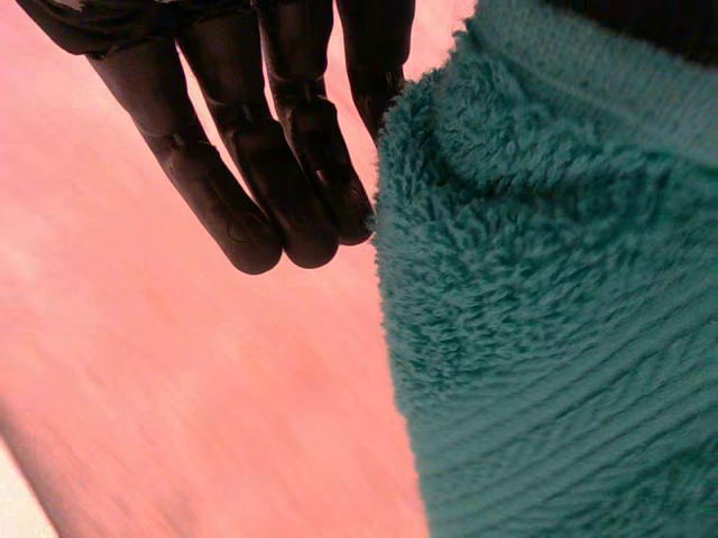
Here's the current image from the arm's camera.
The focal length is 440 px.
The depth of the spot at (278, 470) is forty-eight centimetres.
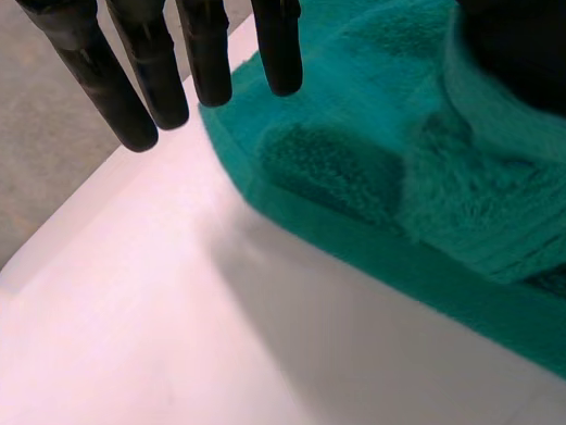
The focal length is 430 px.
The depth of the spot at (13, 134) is fifty-one centimetres.
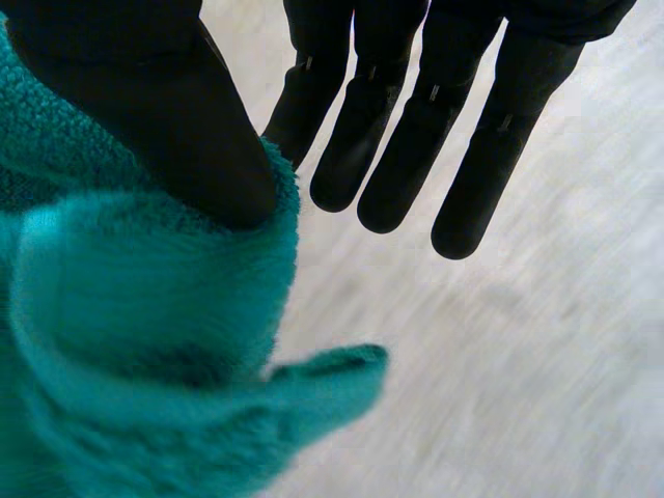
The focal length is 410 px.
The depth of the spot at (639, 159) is fifty-two centimetres.
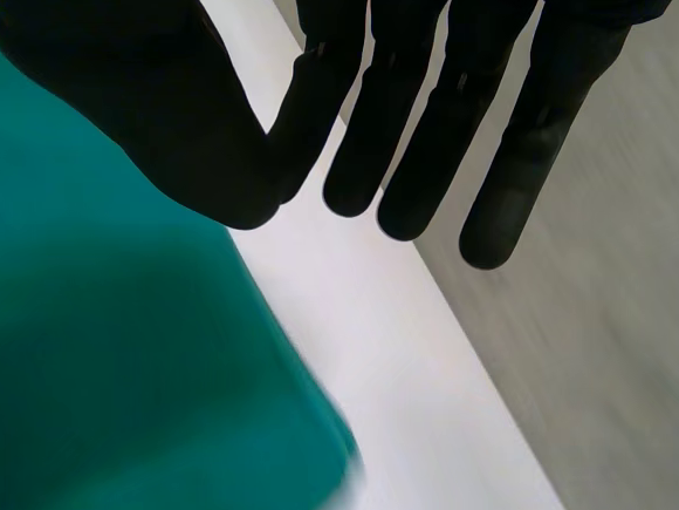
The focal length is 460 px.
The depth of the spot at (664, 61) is fifty centimetres.
